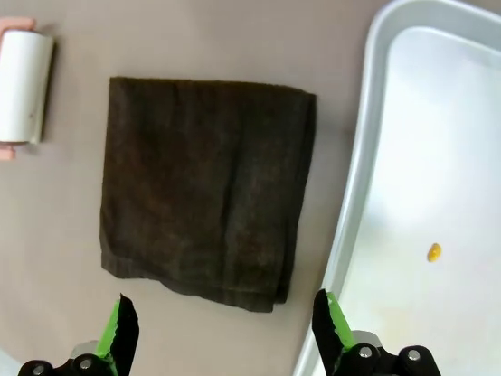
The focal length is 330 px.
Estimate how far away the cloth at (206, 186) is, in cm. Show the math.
Actual size ≈ 16.3 cm
Endpoints: (198, 297), (214, 80)
Apparent size = √((214 - 198)² + (297 - 80)²) = 218 px
Depth = focal length × actual size / apparent size = 330 × 16.3 / 218 = 24.7 cm
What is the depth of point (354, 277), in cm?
21.0
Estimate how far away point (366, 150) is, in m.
0.18
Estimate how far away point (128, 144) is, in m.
0.26
